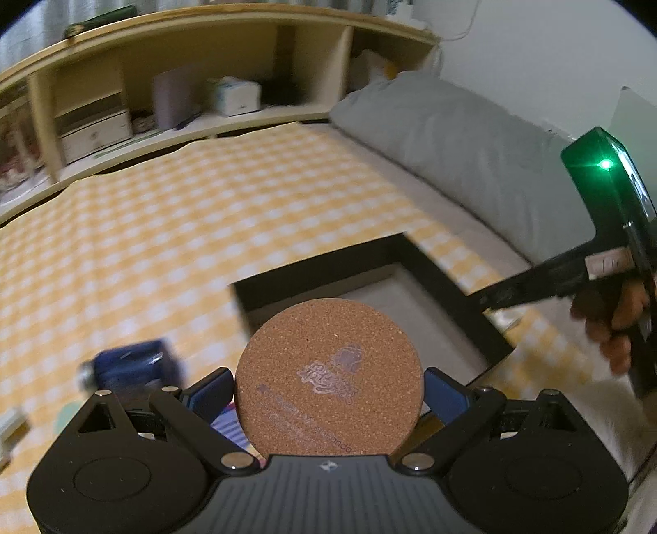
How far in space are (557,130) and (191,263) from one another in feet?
2.842

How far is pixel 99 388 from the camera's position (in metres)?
0.205

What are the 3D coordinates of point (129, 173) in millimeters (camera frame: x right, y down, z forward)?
(-370, -235, 450)

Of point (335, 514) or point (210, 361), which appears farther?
point (210, 361)

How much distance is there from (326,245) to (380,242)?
9.6 cm

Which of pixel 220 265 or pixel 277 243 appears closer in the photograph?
pixel 220 265

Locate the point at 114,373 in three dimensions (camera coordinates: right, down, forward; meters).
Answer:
(-0.179, 0.062, 0.208)

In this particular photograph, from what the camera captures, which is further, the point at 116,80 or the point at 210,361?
the point at 116,80

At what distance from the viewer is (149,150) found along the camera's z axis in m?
0.491

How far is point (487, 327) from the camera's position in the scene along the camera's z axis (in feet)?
0.837

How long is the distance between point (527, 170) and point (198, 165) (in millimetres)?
603

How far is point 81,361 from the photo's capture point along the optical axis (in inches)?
9.63

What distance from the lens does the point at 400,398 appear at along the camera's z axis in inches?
4.71

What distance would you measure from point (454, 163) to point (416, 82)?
0.316 m

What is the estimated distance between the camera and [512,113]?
55.5 centimetres

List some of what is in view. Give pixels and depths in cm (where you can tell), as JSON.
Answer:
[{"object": "black open box", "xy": [435, 284]}, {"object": "round cork coaster", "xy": [329, 376], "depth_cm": 12.5}]

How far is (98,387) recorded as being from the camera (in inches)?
8.06

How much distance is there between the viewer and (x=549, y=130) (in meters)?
0.544
